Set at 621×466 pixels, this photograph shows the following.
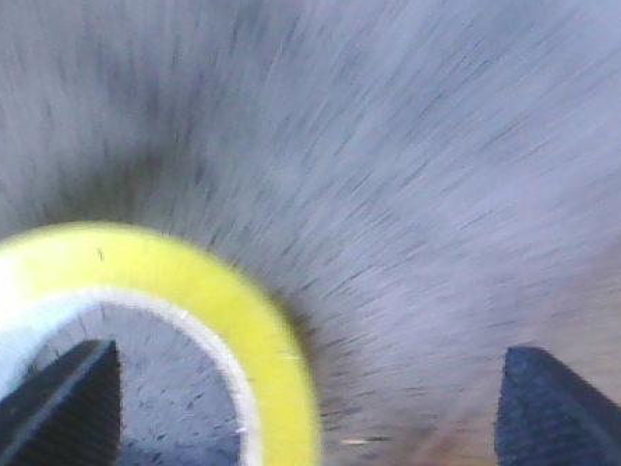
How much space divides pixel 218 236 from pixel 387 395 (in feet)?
0.237

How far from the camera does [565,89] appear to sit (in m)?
0.216

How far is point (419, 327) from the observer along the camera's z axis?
21.4cm

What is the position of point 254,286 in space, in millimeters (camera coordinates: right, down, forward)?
(-17, 17, 215)

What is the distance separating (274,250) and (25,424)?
0.432 ft

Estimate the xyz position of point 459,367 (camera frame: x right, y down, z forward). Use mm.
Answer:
(46, 42, 213)

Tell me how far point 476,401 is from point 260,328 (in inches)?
3.21

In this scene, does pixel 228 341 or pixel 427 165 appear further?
pixel 427 165

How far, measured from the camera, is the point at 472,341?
213 mm

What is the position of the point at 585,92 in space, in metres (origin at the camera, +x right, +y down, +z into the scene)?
(0.086, -0.044, 0.215)

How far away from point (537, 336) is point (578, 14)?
0.102 meters

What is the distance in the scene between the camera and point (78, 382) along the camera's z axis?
0.328 feet

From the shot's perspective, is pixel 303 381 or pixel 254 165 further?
pixel 254 165

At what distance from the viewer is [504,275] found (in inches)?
8.40

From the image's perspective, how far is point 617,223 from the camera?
210mm

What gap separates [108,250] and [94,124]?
2.62 inches

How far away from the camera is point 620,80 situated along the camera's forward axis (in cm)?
21.5

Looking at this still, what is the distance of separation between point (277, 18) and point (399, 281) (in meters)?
0.091

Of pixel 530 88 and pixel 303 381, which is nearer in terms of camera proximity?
pixel 303 381

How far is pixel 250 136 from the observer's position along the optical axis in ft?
0.710

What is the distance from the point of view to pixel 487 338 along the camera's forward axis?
213 mm
